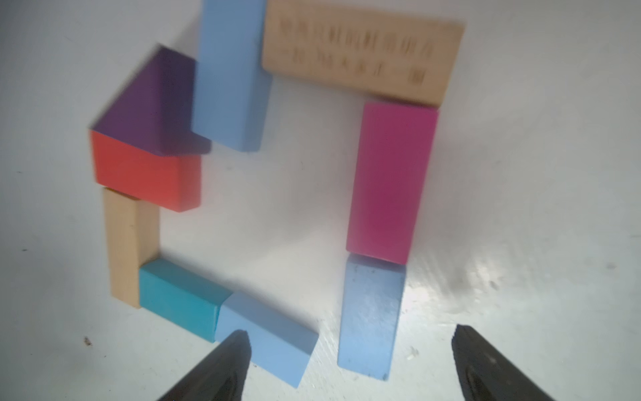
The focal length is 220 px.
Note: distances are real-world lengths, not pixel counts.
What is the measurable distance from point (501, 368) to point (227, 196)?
0.130 m

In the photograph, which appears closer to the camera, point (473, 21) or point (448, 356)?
point (473, 21)

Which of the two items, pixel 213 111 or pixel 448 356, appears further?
pixel 448 356

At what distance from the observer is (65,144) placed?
0.461 feet

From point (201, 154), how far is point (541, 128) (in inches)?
5.96

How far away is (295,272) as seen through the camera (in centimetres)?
12.5

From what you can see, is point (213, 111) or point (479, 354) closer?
point (479, 354)

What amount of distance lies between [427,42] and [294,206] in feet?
0.266

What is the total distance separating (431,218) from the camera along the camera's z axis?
0.101m

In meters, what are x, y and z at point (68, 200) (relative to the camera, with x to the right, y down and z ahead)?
(-0.174, -0.002, 0.152)

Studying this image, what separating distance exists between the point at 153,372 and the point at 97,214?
12.2 centimetres

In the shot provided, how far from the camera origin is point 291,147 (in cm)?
10.8

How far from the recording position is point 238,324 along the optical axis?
0.407ft

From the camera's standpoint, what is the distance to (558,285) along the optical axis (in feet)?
0.312

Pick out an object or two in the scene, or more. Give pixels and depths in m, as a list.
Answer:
- building blocks (392, 180): 0.083 m

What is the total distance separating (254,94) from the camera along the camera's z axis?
94 millimetres

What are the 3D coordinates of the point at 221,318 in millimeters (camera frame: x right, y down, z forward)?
(-58, 60, 126)

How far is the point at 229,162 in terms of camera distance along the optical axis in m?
0.118
